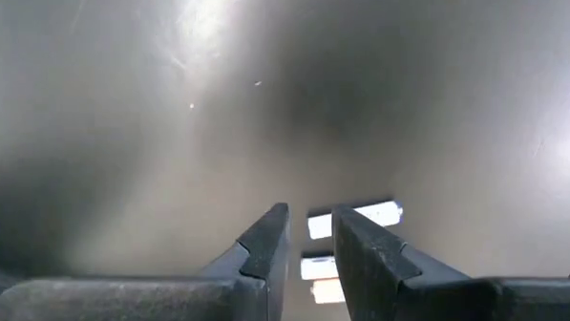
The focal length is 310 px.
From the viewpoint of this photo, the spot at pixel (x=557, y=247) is 150 mm away.
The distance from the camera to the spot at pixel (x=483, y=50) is 122 mm.
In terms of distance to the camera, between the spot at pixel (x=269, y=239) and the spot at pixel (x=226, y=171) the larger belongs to the spot at pixel (x=226, y=171).
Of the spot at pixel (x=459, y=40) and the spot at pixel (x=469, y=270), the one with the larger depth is the spot at pixel (x=469, y=270).
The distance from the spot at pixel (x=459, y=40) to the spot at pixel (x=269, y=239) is 109 mm.
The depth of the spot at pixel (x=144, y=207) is 156 mm.
